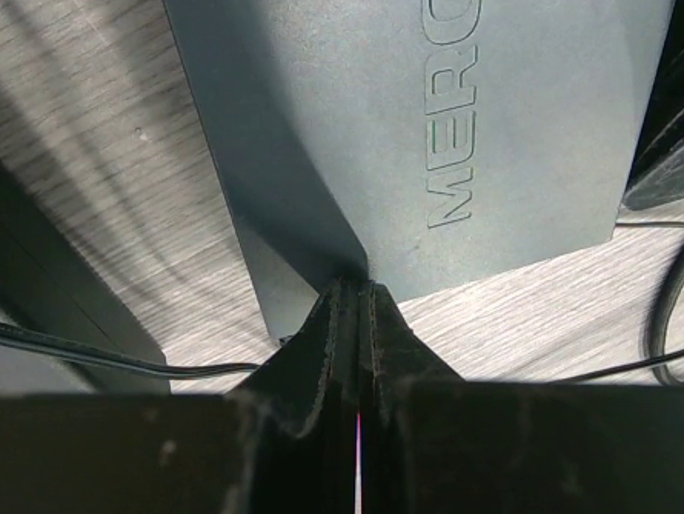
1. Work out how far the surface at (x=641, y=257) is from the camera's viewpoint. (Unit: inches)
8.8 inches
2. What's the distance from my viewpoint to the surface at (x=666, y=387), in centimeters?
3.5 centimeters
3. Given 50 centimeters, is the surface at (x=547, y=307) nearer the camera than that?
Yes
